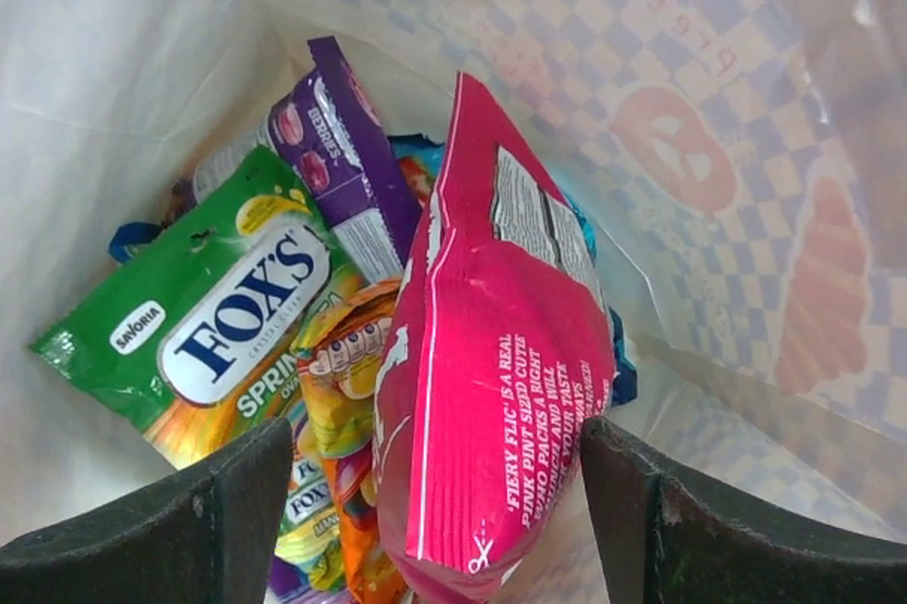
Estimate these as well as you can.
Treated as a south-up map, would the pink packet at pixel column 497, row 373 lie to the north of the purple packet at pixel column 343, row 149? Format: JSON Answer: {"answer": "yes"}
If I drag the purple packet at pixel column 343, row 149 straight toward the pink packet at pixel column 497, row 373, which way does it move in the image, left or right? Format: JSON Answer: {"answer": "right"}
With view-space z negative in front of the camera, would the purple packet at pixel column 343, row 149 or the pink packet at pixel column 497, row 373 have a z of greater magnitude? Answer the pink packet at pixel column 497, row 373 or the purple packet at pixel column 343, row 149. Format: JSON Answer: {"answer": "the purple packet"}
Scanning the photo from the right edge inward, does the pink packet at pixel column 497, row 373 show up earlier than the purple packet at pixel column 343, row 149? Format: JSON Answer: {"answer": "yes"}
